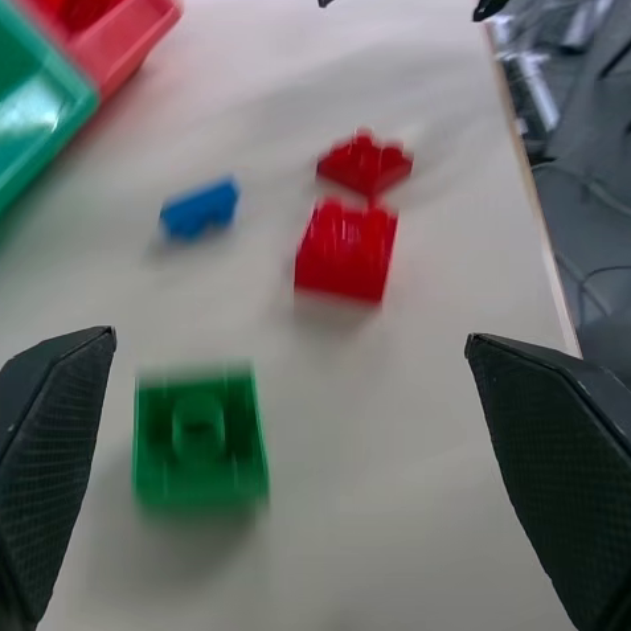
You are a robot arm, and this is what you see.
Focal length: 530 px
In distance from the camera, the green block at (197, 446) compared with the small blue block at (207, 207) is closer.
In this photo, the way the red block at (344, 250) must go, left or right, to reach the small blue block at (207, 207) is left.
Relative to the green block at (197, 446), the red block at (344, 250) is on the right in the image.
